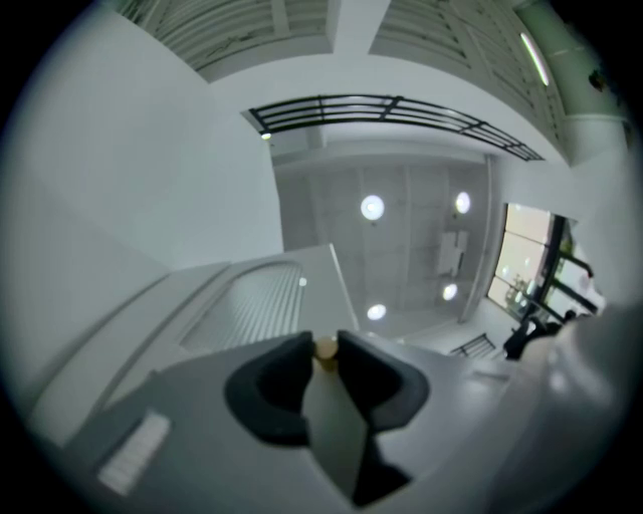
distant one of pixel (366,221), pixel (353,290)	Pixel (353,290)
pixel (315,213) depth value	4.40 m
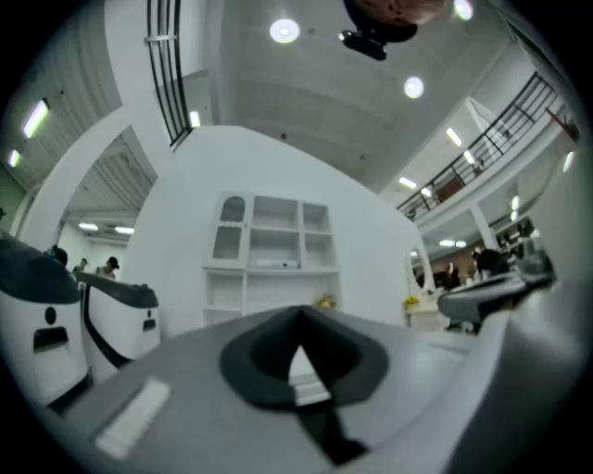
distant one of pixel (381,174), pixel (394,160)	Pixel (381,174)
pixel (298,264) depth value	1.04 m
